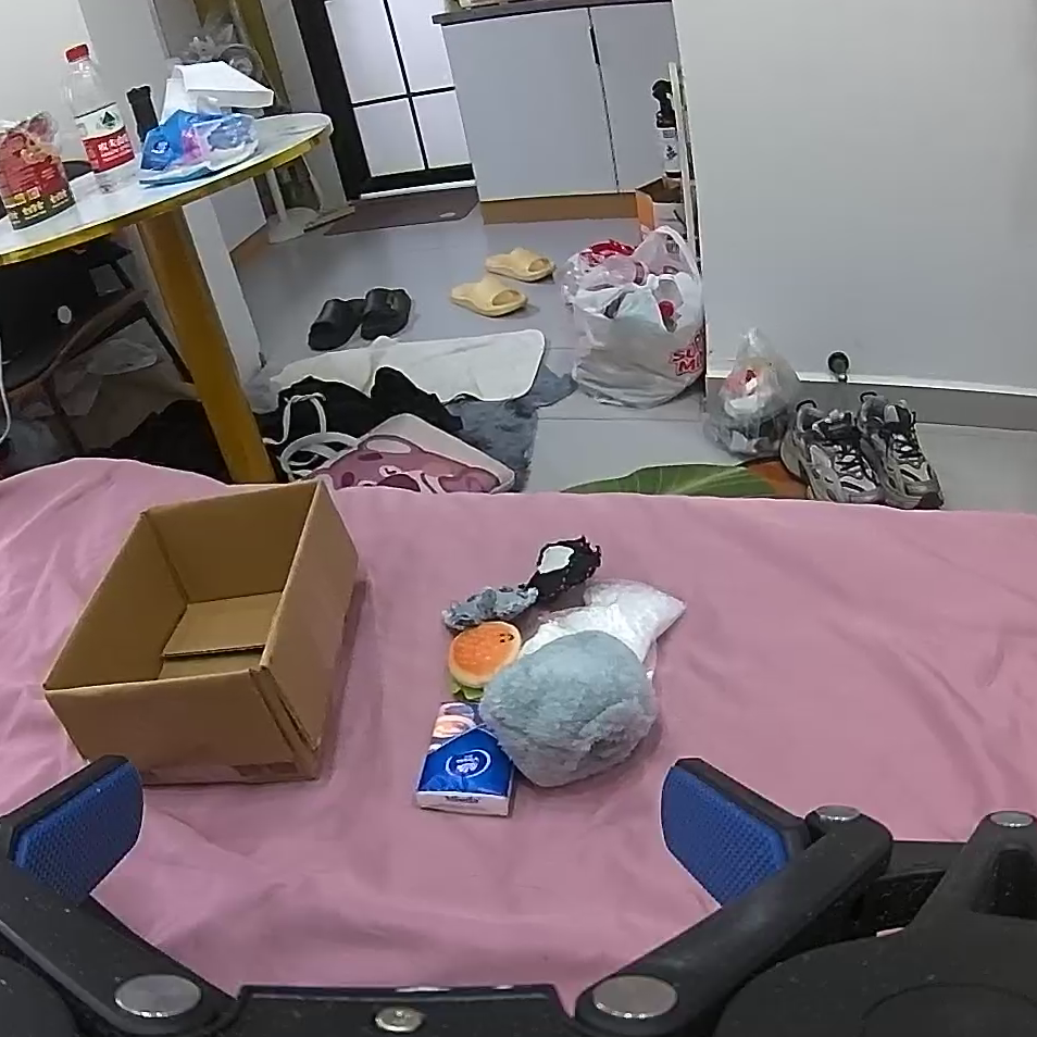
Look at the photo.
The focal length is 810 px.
The real-world width of the blue tissue pack is close to 4.6 centimetres.
The fluffy grey-blue ball sits 38.3 centimetres from the camera.
The blue tissue pack has a depth from the camera of 42.3 centimetres.
